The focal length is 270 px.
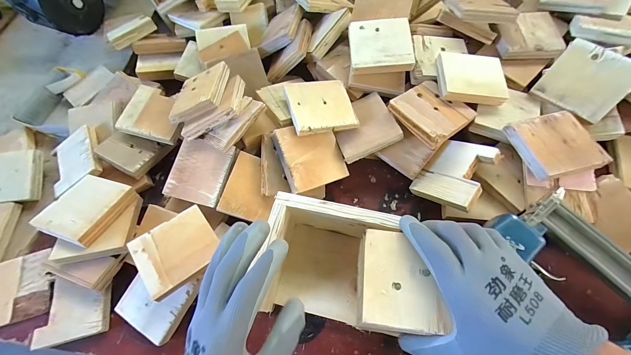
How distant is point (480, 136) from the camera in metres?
0.400

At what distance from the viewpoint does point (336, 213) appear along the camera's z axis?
29.9 cm

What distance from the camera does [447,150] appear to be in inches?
15.10

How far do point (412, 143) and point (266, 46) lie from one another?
0.294 m

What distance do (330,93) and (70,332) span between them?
458 mm

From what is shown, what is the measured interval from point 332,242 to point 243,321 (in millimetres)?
172

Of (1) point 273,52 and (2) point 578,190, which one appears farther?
(1) point 273,52

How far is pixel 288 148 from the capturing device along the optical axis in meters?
0.365

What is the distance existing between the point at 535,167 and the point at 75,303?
23.65 inches

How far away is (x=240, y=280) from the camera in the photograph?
228 millimetres

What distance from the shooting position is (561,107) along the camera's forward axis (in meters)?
0.378

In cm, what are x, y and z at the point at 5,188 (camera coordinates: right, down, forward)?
(-48.7, 1.7, 42.6)

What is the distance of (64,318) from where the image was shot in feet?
1.119

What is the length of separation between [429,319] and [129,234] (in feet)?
1.233

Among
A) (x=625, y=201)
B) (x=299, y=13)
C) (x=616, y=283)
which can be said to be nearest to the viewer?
(x=616, y=283)

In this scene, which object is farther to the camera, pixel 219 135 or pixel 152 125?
pixel 152 125

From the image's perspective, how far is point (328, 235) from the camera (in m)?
0.366

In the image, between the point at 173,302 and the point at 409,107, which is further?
the point at 409,107

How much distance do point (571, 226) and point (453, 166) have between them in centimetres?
13.9

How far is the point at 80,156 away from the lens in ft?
1.374

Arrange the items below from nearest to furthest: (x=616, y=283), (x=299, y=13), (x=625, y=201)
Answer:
1. (x=616, y=283)
2. (x=625, y=201)
3. (x=299, y=13)

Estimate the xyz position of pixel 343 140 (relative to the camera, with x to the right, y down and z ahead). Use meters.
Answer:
(0.040, -0.053, 0.393)

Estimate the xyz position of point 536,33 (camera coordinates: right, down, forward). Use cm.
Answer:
(34.5, -22.5, 42.3)
